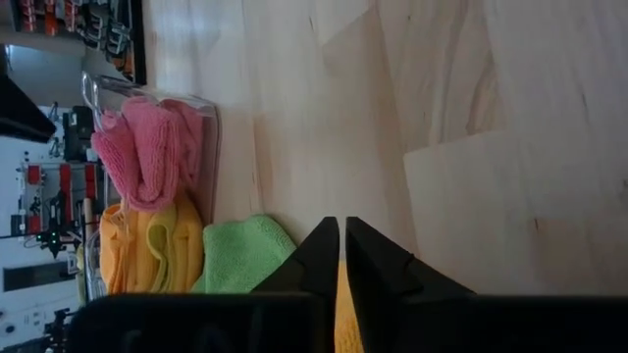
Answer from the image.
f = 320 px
Q1. From where the camera stands, is the surface at <42, 252> or the surface at <490, 277> closer?
A. the surface at <490, 277>
B. the surface at <42, 252>
A1. A.

Q2. In terms of distance from the camera, does the surface at <433, 41> exceed the surface at <140, 198>?
A. No
B. Yes
A2. A.

Q3. In this image, which is closer: the surface at <358, 293> or the surface at <147, 50>?
A. the surface at <358, 293>
B. the surface at <147, 50>
A3. A.

